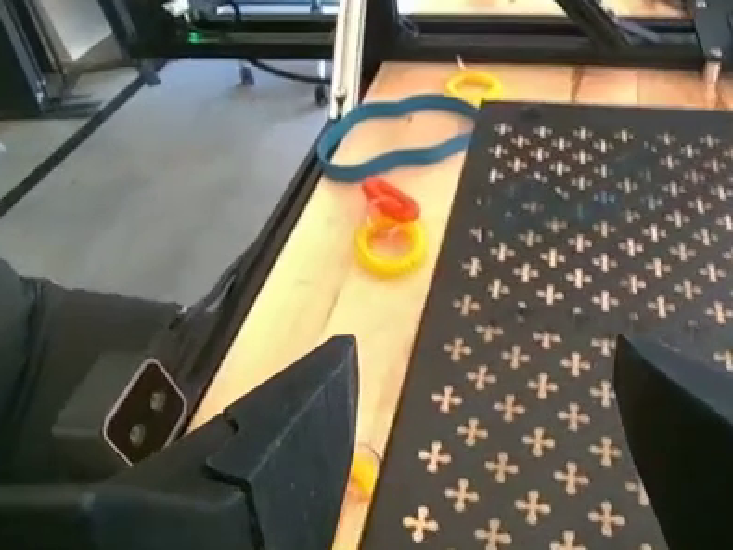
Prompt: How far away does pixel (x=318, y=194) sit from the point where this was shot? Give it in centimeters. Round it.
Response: About 45 cm.

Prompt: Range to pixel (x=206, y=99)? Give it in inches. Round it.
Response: About 94 in.

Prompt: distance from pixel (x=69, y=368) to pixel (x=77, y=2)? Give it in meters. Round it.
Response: About 2.61 m.

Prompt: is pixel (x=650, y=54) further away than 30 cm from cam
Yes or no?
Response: Yes.

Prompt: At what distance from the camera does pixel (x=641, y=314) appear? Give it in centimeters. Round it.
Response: About 16 cm.

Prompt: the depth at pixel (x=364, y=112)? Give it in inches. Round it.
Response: About 20 in.

